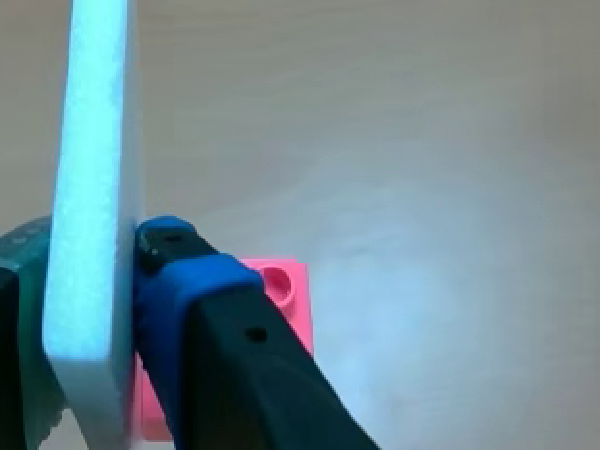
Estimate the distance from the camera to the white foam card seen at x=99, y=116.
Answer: 8.5 centimeters
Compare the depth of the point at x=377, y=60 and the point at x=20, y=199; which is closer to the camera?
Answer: The point at x=20, y=199
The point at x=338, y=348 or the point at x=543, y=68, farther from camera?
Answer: The point at x=543, y=68
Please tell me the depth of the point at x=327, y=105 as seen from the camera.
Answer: 29.7 centimeters
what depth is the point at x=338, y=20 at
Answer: 32.3 centimeters
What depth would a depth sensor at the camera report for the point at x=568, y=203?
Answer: 27.7 centimeters
